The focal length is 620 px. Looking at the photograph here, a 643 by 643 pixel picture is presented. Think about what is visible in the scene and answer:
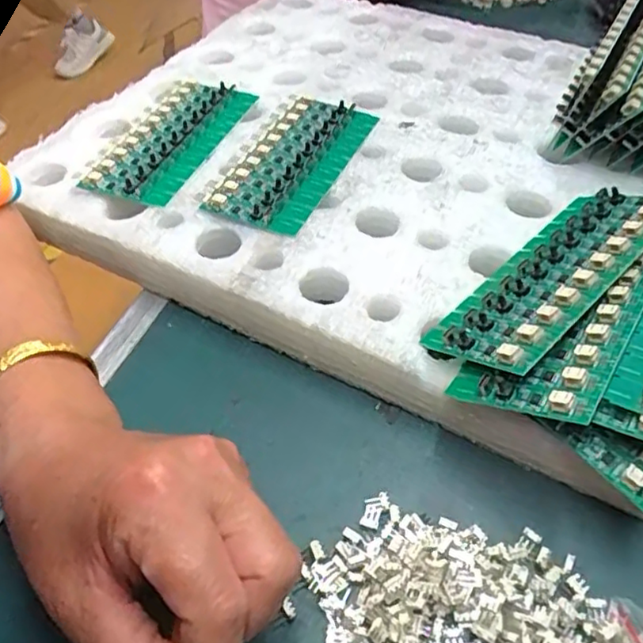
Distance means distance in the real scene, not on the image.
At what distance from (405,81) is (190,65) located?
0.170 m

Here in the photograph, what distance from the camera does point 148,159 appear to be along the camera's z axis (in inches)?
15.62

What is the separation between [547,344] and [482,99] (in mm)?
259

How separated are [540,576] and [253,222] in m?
0.231

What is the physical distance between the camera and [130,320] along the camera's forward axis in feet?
1.178

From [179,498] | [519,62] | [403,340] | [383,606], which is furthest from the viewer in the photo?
[519,62]

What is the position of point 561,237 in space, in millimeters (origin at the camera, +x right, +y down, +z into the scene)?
(122, -43, 315)

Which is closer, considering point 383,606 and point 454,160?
point 383,606

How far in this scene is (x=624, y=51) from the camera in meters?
0.475

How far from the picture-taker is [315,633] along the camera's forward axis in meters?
0.241

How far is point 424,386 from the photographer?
0.286m

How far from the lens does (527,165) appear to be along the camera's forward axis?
0.395 m

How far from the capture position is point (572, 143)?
39.0 centimetres

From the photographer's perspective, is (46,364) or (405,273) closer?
(46,364)

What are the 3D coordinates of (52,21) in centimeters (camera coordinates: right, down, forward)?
(-93.0, -103.7, 213.7)

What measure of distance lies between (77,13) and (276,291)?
2211 millimetres

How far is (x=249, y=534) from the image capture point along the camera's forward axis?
19.6 cm

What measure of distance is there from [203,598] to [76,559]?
4.7 centimetres

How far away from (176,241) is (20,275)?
8.2 centimetres

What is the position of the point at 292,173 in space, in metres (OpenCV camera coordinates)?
(-0.018, -0.092, 0.383)

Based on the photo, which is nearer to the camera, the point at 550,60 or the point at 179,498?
the point at 179,498

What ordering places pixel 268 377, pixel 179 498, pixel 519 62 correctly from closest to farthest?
pixel 179 498 < pixel 268 377 < pixel 519 62

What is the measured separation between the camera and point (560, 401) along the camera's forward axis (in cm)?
23.9
